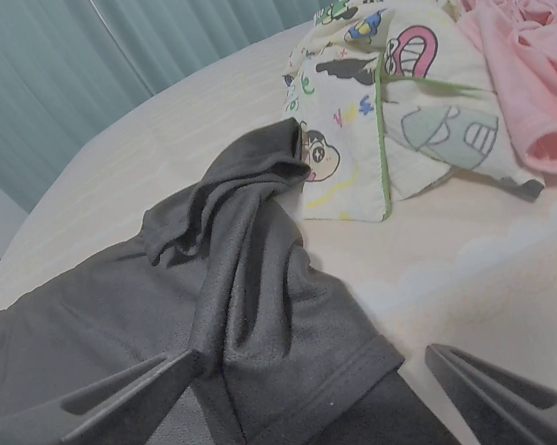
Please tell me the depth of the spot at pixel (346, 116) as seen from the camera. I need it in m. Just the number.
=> 0.143
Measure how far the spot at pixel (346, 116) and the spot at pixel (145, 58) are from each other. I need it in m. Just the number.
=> 1.477
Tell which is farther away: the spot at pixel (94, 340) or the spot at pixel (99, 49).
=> spot at pixel (99, 49)
